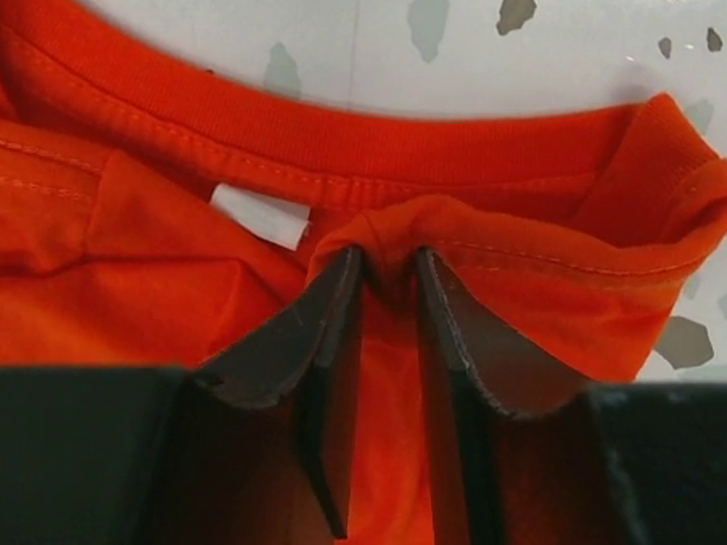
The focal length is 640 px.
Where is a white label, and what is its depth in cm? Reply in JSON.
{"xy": [274, 219], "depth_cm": 16.4}
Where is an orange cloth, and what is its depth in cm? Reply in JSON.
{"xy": [49, 158], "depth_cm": 14.8}
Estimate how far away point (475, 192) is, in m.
0.165
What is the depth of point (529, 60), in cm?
15.8
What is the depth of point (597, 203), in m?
0.163
